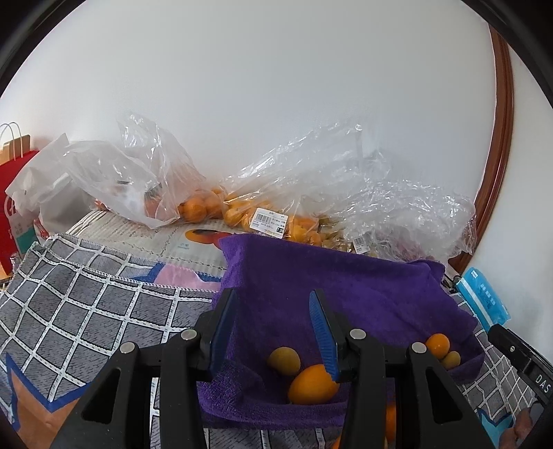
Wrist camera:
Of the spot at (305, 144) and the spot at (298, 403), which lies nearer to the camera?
The spot at (298, 403).
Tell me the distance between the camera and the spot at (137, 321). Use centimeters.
Roughly 15.2 centimeters.
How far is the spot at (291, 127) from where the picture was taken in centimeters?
Roughly 35.6 centimeters.
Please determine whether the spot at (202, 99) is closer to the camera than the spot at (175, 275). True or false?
False.
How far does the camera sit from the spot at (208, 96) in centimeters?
Roughly 31.7 centimeters.
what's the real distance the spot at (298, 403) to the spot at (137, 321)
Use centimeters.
Roughly 15.0 centimeters.
